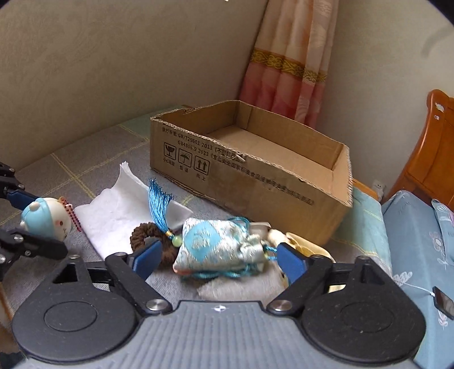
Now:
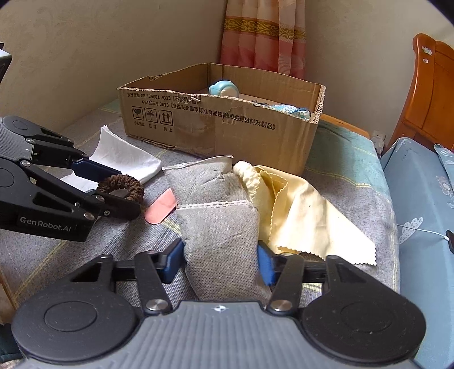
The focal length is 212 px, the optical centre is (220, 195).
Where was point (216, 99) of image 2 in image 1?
[263, 164]
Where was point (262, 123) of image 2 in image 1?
[302, 197]
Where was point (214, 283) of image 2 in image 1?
hidden
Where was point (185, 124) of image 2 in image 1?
[221, 178]
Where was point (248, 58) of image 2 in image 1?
[269, 94]
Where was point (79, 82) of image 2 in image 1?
[102, 92]
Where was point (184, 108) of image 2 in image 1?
[225, 162]
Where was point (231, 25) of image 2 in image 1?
[258, 58]
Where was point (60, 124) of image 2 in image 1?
[75, 133]
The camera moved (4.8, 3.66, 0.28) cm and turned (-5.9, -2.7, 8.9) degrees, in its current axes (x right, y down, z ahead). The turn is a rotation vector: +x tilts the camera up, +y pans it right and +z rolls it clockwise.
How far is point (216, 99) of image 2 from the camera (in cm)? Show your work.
In image 1: (263, 164)
Lens distortion: too large to triangulate
Depth ≈ 19.3 cm
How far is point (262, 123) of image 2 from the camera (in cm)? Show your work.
In image 1: (302, 197)
Lens distortion: small
Corrected for the turn = (302, 197) rotated by (5.9, 2.7, -8.9) degrees = (312, 161)
Parallax in x = 312 - 262 = 50 px
Pixels from centre = 312 - 220 = 92 px
Depth = (focal length × move right - pixels from centre × move ahead) / parallax = (212 × 4.8 - 92 × 0.28) / 50 = (1017.6 - 25.76) / 50 = 991.84 / 50 = 19.8 cm
